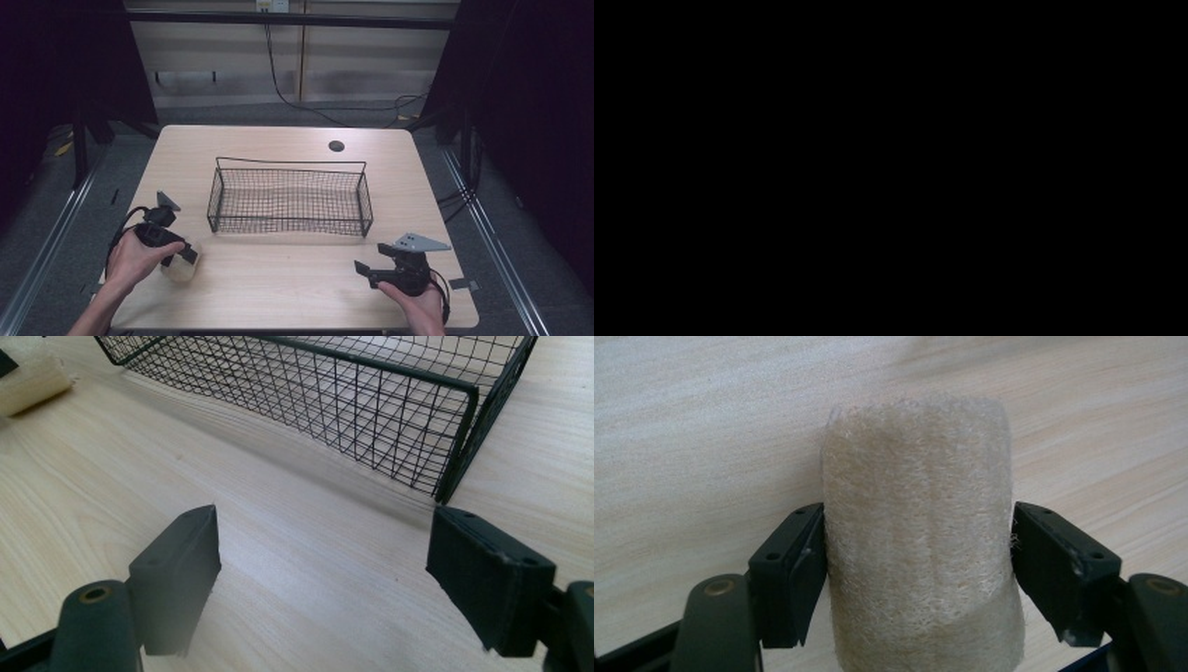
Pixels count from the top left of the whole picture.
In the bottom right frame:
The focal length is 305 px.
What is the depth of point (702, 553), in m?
0.116
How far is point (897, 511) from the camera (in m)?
0.064
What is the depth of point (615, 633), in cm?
11.3
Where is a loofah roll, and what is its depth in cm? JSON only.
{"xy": [919, 539], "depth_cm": 6.5}
